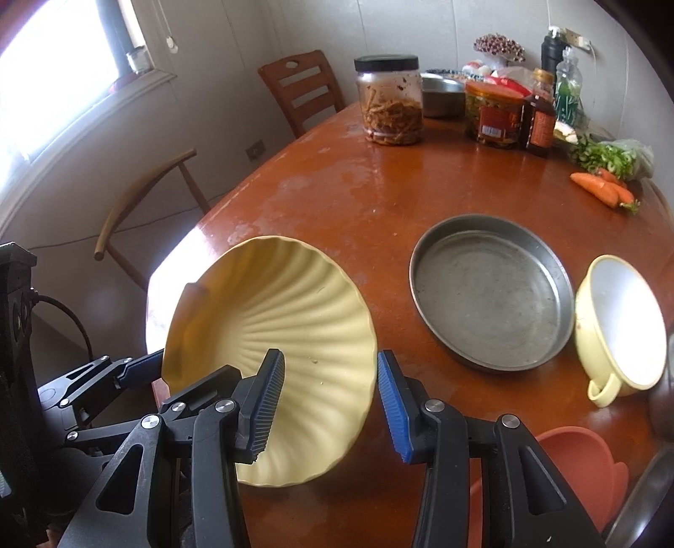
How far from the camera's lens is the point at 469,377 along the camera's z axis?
5.74 inches

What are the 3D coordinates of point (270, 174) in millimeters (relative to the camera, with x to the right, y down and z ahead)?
(-90, -166, 346)

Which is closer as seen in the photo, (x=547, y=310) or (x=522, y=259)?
(x=547, y=310)

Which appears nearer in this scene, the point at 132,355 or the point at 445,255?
the point at 445,255

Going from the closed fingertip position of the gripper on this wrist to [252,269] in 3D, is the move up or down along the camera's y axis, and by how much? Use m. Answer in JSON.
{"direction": "up", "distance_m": 0.049}

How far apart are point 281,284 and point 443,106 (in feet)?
1.474

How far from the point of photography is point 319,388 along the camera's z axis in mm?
141

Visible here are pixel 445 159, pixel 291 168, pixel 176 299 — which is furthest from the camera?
pixel 291 168

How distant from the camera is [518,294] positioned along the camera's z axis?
16.8 cm

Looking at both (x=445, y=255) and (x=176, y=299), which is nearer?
(x=445, y=255)

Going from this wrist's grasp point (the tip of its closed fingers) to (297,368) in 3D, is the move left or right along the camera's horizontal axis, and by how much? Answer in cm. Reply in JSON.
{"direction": "left", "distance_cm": 2.2}

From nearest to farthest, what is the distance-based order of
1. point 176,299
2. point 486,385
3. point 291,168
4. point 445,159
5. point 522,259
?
point 486,385
point 522,259
point 176,299
point 445,159
point 291,168

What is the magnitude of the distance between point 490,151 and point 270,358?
404 mm

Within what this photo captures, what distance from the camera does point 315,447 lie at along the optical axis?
119 mm

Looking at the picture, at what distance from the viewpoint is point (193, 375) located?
0.513 feet

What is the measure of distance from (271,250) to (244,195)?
208 mm

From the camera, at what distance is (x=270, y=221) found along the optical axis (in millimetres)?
276

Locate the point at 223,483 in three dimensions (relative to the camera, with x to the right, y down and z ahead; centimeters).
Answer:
(-2.6, 4.6, 4.5)

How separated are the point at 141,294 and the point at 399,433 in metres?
1.030

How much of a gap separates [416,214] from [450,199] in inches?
1.95

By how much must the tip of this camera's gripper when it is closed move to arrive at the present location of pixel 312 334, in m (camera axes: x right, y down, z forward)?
(-0.013, -0.009, 0.024)

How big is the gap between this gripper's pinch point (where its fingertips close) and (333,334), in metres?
0.019

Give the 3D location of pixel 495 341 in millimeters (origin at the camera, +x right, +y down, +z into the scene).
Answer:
(114, 37, 154)

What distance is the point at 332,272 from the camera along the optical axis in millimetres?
147

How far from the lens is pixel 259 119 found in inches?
40.80

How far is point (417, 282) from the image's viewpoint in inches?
7.26

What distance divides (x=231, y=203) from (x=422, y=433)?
34.2cm
